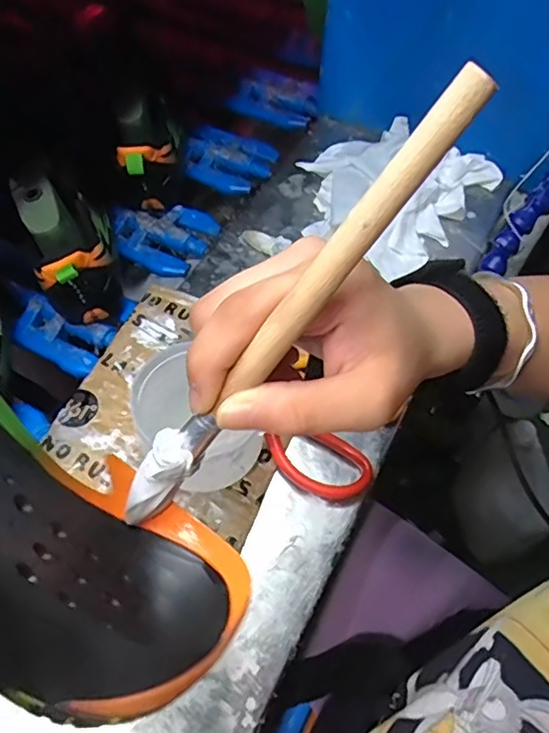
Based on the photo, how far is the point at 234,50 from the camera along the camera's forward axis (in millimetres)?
918

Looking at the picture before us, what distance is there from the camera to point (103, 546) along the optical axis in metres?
0.22

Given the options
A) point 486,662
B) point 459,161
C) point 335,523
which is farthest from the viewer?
point 459,161

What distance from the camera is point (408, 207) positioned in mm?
601

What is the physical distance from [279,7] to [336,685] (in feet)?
2.75

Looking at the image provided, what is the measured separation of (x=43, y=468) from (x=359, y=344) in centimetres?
12.4

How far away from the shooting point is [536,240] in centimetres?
71.4

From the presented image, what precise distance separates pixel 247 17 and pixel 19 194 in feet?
1.87

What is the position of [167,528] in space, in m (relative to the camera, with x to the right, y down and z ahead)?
(-0.044, 0.066, 0.235)

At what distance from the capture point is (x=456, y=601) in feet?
1.70

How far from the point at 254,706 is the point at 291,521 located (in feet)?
0.41

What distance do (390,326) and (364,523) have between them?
0.41 meters

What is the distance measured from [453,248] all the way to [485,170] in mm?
138

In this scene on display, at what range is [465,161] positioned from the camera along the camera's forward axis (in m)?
0.65

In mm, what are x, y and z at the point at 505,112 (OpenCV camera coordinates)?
(258, -285, 648)

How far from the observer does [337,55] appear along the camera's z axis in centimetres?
65.0

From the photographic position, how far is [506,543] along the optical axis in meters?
1.17

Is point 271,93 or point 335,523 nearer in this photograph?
point 335,523

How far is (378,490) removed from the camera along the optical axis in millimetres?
1264

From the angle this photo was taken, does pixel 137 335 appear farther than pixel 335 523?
Yes

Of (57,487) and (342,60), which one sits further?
(342,60)

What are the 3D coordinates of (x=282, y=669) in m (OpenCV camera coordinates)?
(0.005, 0.201, 0.384)

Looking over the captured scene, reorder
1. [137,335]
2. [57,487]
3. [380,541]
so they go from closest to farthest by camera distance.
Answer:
[57,487] < [137,335] < [380,541]
